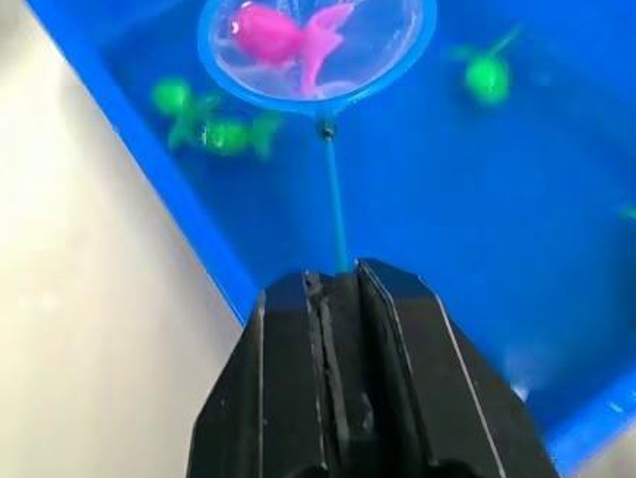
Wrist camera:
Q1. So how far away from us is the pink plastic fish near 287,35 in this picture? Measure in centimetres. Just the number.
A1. 18

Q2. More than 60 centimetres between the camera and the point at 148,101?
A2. No

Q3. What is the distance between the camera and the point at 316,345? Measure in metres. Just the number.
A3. 0.07

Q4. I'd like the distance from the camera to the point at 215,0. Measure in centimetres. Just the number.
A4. 19

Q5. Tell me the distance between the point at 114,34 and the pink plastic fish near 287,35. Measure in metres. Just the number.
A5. 0.14

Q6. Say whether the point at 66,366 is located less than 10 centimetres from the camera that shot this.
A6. No

